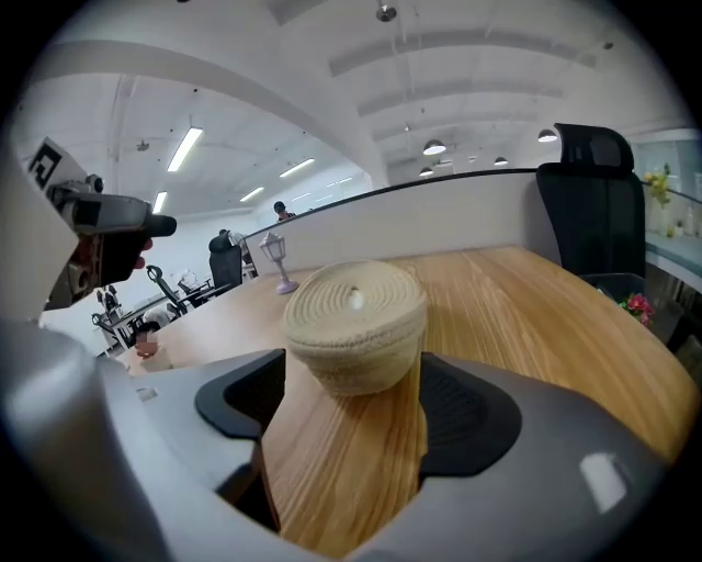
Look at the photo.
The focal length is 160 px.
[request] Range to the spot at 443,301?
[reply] ~26.6 centimeters.
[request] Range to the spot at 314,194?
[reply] ~533.2 centimeters.
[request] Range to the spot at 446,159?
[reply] ~521.8 centimeters.
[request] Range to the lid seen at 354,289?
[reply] ~24.7 centimeters.
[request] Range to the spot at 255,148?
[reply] ~353.1 centimeters.
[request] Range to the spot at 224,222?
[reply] ~546.2 centimeters.
